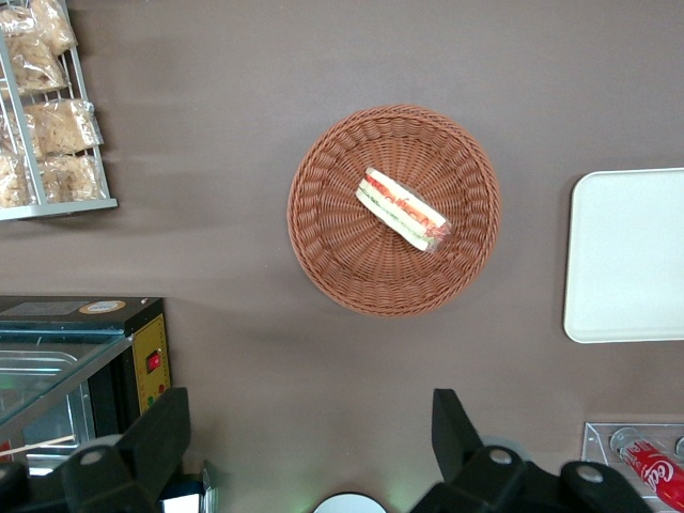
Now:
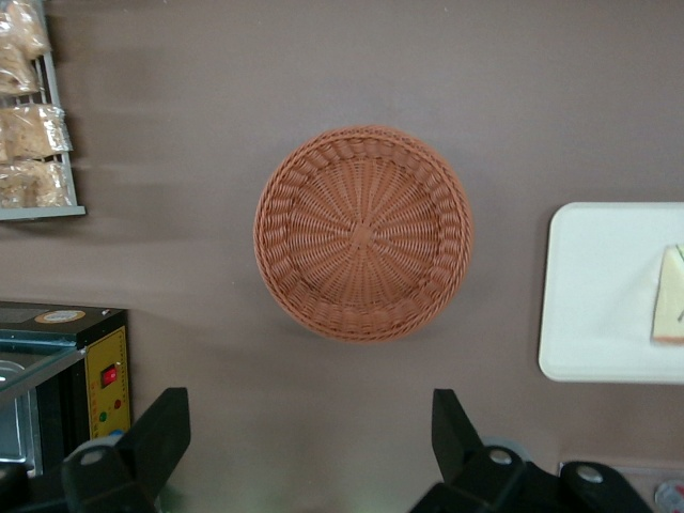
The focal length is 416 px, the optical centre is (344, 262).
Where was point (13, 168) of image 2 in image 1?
[47, 164]
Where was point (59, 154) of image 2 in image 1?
[90, 148]
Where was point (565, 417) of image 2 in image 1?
[590, 378]
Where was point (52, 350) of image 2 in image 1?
[102, 338]
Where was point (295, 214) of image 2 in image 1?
[325, 195]
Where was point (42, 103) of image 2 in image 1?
[70, 98]
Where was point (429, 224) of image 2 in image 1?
[455, 199]
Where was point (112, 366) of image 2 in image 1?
[155, 352]
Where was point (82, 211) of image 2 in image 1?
[115, 203]
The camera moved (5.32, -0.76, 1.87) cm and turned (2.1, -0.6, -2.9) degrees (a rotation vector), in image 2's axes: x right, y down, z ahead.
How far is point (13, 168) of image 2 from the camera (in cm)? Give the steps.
Match in image 1: (47, 164)
Lens distortion: small
Corrected for the turn = (47, 164) rotated by (-2.1, 0.6, 2.9) degrees = (61, 166)
Disparity in x = 61 - 13 = 48 px
Pixels from centre = 61 - 344 = -283 px
Depth = (focal length * move right - pixels from centre * move ahead) / disparity = (416 * 5.32 - (-283) * 1.87) / 48 = (2213.12 - (-529.21)) / 48 = 2742.33 / 48 = 57.1 cm
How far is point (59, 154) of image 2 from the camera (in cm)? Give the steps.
Match in image 1: (90, 148)
Lens distortion: small
Corrected for the turn = (90, 148) rotated by (-2.1, 0.6, 2.9) degrees = (104, 153)
Disparity in x = 104 - 59 = 45 px
Pixels from centre = 104 - 344 = -240 px
Depth = (focal length * move right - pixels from centre * move ahead) / disparity = (416 * 5.32 - (-240) * 1.87) / 45 = (2213.12 - (-448.8)) / 45 = 2661.92 / 45 = 59.2 cm
